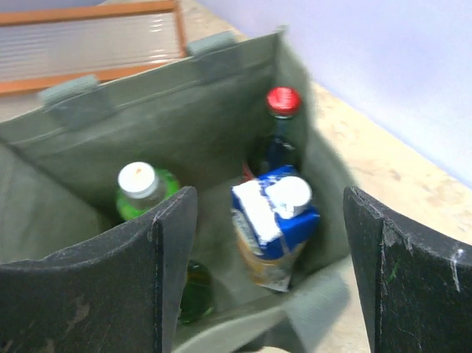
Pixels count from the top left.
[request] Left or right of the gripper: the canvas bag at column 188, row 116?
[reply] left
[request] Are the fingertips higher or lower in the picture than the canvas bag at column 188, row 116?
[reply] lower
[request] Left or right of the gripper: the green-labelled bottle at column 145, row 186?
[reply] left
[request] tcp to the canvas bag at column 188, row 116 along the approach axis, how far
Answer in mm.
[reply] 145
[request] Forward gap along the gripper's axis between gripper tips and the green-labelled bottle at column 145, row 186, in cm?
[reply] 8.4
